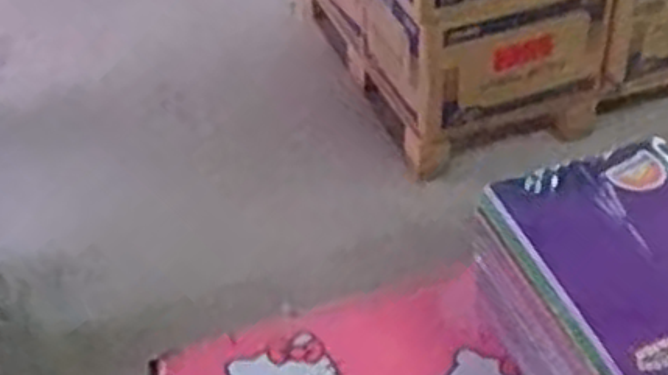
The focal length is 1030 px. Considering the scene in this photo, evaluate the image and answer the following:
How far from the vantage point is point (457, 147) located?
2.304m

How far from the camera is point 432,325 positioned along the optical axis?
2.688 ft

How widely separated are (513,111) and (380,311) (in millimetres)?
1547

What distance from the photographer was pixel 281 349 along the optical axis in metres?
0.806

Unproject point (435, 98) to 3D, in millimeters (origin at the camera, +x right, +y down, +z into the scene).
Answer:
(215, -188, 2193)

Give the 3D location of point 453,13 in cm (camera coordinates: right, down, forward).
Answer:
(24.2, -35.1, 209.2)

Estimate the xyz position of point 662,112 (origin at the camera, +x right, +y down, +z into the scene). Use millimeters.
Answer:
(815, -185, 2569)

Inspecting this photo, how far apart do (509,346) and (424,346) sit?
2.61 inches

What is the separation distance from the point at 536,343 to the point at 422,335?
0.321 ft

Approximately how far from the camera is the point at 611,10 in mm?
2239

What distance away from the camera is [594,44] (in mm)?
2302

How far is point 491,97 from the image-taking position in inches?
89.09

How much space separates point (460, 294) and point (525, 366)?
0.079 m

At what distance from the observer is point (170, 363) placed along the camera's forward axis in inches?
31.57

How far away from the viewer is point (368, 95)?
251.0 cm

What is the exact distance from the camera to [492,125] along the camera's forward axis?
2319 mm

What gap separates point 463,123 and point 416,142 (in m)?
0.143
